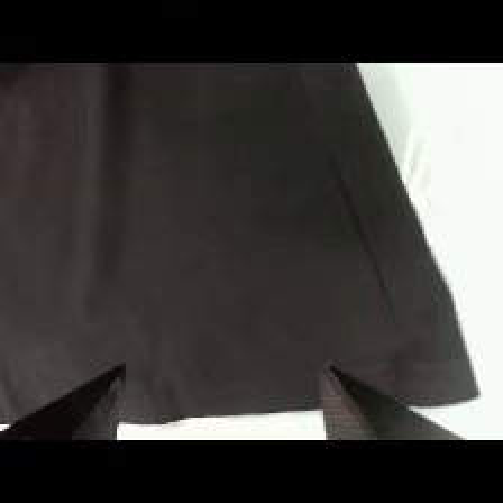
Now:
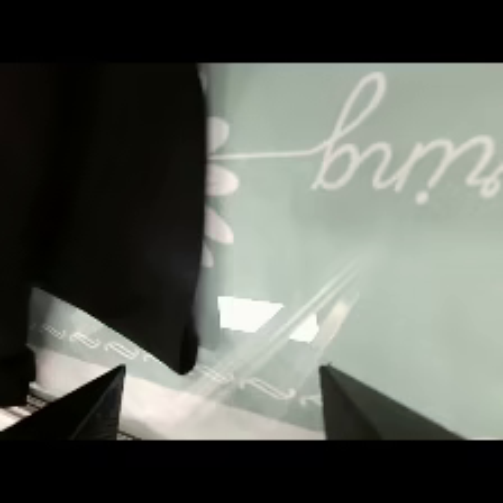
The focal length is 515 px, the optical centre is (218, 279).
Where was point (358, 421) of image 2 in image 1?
on the gripper
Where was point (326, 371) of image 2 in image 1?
on the gripper
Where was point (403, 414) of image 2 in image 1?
on the gripper
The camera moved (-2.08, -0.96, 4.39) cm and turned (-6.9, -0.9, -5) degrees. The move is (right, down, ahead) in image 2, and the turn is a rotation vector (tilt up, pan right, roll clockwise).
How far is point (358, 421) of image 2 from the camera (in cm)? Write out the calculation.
Match in image 1: it moves with the camera, so can't triangulate
Depth by eye ≈ 15.8 cm
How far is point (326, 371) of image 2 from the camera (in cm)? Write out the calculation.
Match in image 1: it moves with the camera, so can't triangulate
Depth by eye ≈ 18.8 cm
